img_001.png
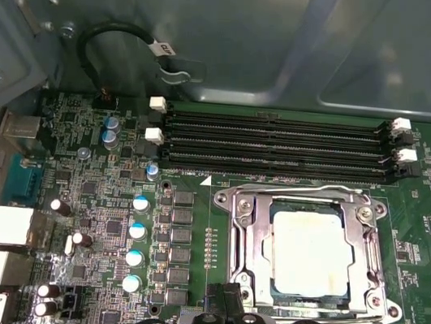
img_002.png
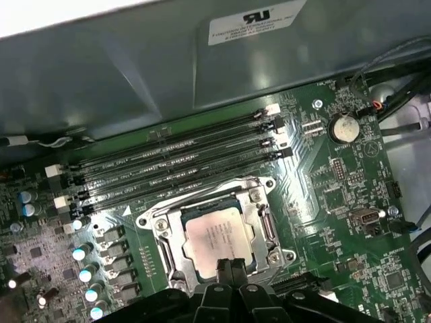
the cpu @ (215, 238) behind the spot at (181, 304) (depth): 3.7 inches
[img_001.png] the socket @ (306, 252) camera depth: 6.8 inches
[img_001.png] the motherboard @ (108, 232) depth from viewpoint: 6.8 inches
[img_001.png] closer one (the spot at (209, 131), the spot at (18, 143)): the spot at (18, 143)
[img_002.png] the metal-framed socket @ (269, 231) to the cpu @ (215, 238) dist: 1.5 inches
